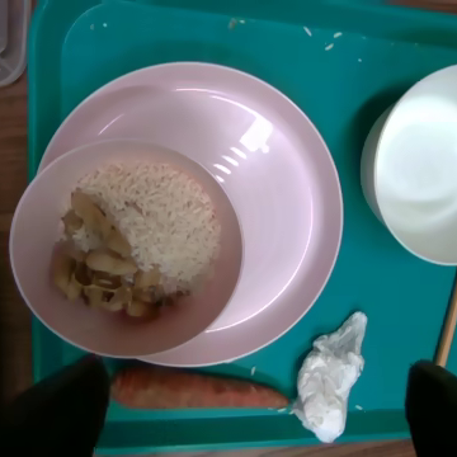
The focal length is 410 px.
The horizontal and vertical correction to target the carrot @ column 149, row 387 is 7 cm to the left and 13 cm down.
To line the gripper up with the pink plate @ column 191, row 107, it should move 4 cm to the left and 3 cm up.
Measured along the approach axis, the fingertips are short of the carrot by 12 cm.
